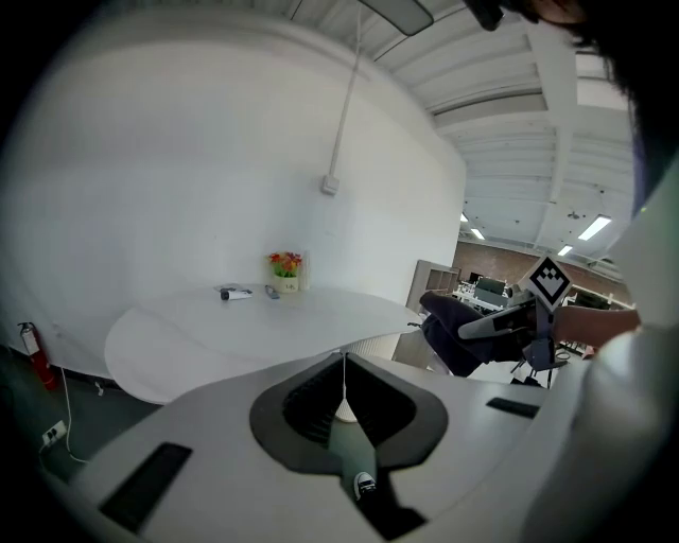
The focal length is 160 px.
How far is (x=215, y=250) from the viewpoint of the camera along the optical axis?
62.1 centimetres

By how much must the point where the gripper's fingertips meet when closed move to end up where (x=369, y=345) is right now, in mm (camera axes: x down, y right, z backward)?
(282, 125, -610)

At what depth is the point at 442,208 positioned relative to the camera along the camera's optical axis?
1.499 meters

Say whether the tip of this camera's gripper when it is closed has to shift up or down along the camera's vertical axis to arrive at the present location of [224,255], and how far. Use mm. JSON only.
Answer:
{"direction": "up", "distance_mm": 145}

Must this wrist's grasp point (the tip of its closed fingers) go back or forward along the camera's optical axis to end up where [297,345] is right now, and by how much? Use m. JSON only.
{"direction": "forward", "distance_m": 0.298}

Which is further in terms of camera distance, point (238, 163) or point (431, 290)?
point (431, 290)

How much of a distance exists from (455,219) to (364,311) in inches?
74.43

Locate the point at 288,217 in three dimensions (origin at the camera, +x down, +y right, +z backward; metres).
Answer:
(-0.288, -0.271, -0.762)

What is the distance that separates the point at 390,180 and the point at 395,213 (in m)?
0.245

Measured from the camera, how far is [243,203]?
0.633 meters

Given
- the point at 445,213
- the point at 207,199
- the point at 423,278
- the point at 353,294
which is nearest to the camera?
the point at 207,199

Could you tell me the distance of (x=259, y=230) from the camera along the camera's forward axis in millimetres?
706

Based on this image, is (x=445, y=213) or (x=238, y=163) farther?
(x=445, y=213)

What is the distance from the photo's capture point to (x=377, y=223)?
42.08 inches

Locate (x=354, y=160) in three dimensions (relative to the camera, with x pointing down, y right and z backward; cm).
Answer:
(-69.9, 8.0, -85.7)

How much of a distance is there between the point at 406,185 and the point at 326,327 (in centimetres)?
122.2

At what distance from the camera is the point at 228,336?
362mm

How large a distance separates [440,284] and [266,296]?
1.696 m

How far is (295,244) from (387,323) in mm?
596

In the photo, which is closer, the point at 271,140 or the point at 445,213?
the point at 271,140

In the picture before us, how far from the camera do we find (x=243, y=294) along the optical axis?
594 millimetres

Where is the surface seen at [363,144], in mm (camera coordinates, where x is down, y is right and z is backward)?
(-831, 137, -853)

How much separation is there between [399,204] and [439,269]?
0.827 meters

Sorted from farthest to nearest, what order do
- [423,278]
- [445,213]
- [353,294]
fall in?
[445,213]
[423,278]
[353,294]

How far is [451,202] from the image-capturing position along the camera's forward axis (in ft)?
5.189

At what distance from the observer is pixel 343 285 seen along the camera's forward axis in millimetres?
1054

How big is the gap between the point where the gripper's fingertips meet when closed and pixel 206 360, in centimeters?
36.7
